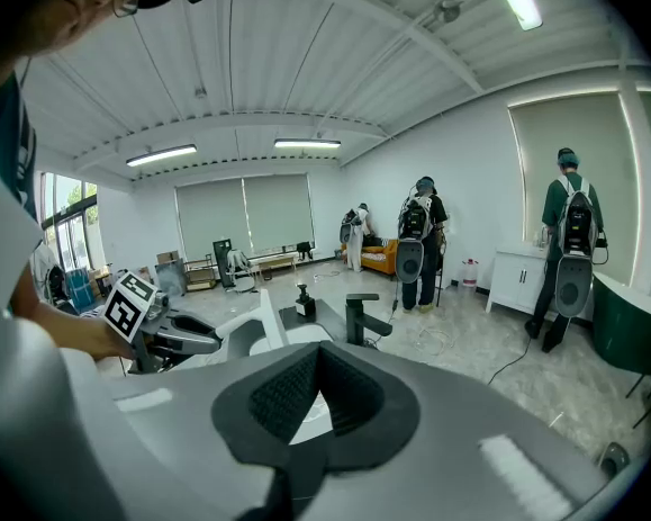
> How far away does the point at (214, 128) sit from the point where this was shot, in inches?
71 in
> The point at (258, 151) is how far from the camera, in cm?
335 cm
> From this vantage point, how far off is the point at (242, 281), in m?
3.30 m
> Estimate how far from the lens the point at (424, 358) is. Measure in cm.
129 cm
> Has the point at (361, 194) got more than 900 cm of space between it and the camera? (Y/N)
N
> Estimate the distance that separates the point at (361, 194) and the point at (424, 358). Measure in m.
4.02 m
